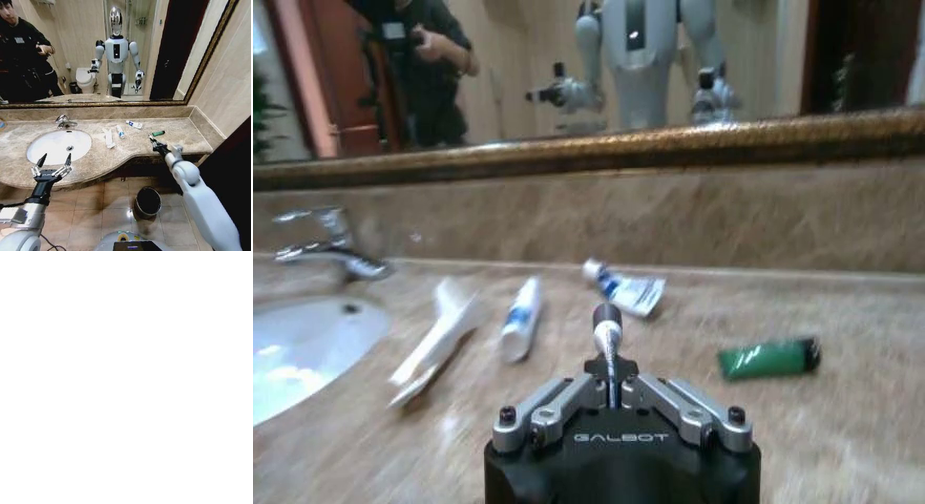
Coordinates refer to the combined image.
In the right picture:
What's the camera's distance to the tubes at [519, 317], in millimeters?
441 mm
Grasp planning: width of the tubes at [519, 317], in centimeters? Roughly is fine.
4 cm
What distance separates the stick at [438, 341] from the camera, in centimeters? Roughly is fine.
42 cm
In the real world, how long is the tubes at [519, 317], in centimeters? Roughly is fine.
13 cm
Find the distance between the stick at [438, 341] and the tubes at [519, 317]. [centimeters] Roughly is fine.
10 cm
